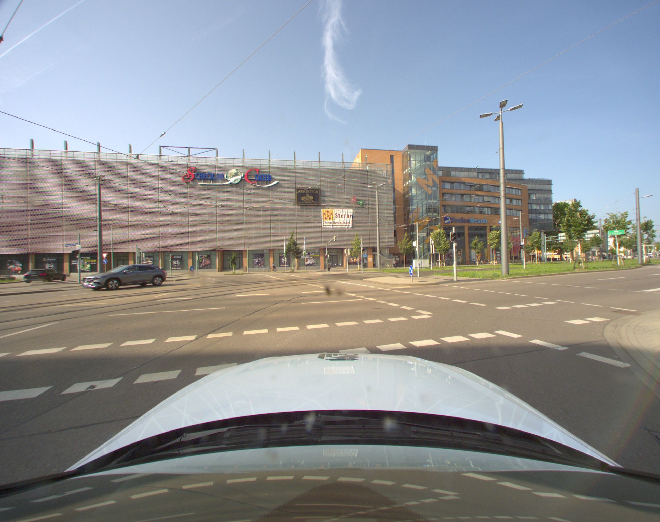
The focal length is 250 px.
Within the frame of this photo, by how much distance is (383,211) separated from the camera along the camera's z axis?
190 ft

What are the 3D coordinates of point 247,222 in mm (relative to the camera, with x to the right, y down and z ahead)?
(-18147, -7596, 51356)

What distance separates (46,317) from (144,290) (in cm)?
873

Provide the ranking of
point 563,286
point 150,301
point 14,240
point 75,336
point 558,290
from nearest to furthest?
1. point 75,336
2. point 150,301
3. point 558,290
4. point 563,286
5. point 14,240

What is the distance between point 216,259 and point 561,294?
52.8 meters

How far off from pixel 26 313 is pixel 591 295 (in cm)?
1943

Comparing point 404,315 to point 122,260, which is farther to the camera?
point 122,260

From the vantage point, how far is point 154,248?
1909 inches

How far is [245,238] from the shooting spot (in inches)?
2009

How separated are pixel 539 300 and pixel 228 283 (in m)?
18.2

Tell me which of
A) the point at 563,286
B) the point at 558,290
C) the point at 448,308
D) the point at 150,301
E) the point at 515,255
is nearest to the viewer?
the point at 448,308

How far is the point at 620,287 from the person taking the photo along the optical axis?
435 inches

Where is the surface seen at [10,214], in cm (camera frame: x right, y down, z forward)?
(-5905, -804, 4504)

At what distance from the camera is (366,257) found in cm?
5547

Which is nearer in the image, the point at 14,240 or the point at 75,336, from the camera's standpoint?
the point at 75,336

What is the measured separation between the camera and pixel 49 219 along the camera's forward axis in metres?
45.8

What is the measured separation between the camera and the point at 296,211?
173ft

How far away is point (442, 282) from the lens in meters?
14.8

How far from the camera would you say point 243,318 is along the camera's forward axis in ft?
21.3

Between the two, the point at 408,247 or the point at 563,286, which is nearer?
the point at 563,286

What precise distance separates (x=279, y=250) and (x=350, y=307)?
46640mm

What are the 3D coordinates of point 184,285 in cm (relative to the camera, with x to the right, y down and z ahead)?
(-1099, 188, 1804)

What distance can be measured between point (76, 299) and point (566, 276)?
90.8 ft
